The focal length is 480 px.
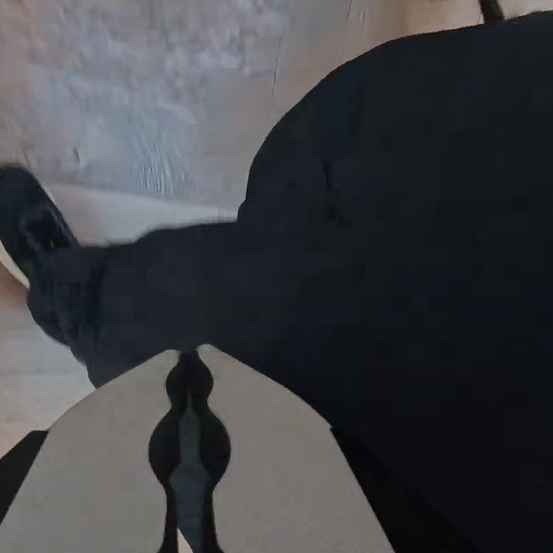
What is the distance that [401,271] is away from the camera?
0.564 ft

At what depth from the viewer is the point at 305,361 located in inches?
7.21

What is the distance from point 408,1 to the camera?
1.328 metres

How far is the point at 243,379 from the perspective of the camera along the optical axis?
0.109 m

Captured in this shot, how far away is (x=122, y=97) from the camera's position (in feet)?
2.924

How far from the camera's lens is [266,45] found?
1082 mm

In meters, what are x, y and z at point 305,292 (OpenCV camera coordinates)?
(0.009, 0.009, 0.195)

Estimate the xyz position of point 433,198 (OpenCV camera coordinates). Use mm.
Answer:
(48, -21, 176)

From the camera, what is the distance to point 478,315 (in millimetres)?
151

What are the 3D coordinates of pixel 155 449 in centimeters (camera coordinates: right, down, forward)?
(-2.3, 3.4, 8.5)

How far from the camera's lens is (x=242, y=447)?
3.39 inches

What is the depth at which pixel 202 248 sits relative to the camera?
256 mm

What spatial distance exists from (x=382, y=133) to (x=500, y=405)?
0.353 ft
